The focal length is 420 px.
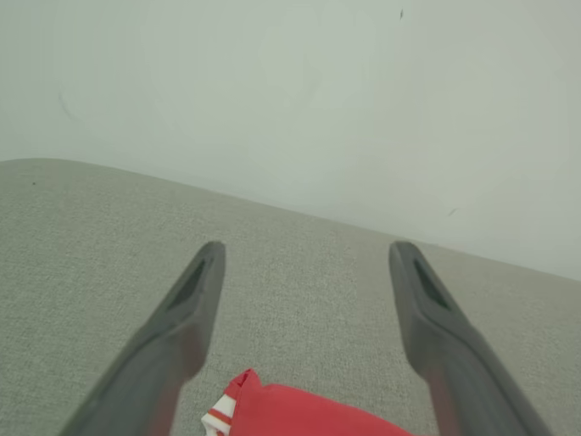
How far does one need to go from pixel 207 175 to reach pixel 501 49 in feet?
1.400

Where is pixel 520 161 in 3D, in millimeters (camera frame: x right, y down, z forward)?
(337, -84, 587)

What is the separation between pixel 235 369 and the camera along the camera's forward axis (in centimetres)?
25.2

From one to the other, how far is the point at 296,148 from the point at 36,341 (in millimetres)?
410

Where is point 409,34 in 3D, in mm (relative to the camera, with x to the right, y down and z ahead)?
(149, -231, 515)

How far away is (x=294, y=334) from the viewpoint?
0.945 feet

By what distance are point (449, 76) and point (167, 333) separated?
0.557m

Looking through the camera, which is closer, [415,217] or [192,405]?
[192,405]

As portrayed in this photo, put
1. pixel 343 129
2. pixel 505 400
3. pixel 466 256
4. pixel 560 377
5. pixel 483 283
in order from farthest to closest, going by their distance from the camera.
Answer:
1. pixel 343 129
2. pixel 466 256
3. pixel 483 283
4. pixel 560 377
5. pixel 505 400

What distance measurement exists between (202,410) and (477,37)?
532 millimetres

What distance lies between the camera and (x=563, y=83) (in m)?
0.541

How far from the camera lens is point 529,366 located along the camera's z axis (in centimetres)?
31.5

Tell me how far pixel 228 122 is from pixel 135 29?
0.156 m

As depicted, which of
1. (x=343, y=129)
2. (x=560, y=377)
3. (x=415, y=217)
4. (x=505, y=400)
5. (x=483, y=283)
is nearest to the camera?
(x=505, y=400)

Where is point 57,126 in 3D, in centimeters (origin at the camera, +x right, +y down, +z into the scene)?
(-31.4, -12.3, 55.9)

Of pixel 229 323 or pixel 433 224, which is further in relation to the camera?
pixel 433 224

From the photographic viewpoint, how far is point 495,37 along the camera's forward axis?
51.7cm

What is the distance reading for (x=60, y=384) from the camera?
0.221 metres

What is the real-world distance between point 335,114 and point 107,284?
377 mm

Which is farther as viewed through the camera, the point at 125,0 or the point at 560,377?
the point at 125,0

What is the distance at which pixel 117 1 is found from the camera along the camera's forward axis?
0.498 m

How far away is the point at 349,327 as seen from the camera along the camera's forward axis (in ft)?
1.005

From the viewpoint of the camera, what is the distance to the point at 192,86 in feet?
1.772
